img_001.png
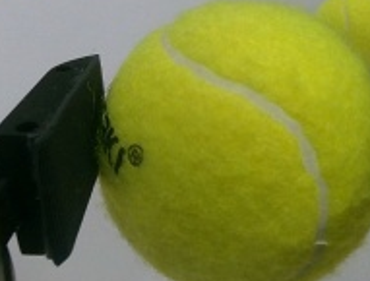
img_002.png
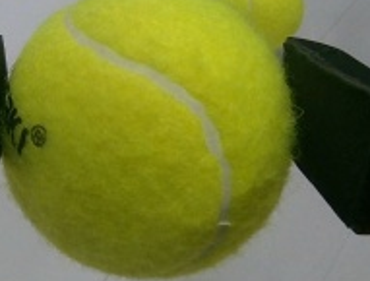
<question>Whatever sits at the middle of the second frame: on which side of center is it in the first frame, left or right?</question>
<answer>right</answer>
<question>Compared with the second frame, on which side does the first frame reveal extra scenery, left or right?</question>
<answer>left</answer>
